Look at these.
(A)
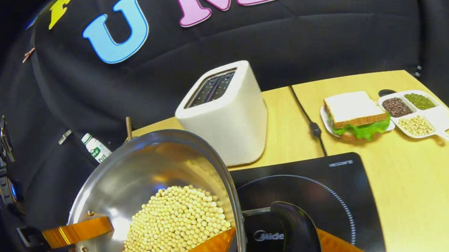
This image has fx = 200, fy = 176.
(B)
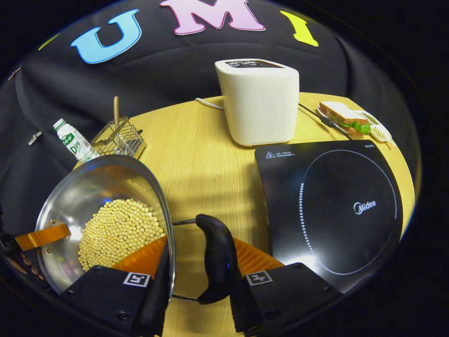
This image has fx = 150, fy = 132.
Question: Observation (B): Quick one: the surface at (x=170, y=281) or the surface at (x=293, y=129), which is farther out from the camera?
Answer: surface at (x=293, y=129)

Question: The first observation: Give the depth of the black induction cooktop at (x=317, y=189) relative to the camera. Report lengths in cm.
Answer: 21.4

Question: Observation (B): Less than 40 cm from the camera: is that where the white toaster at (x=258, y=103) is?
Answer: yes

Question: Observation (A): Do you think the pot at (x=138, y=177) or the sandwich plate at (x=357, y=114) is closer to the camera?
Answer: pot

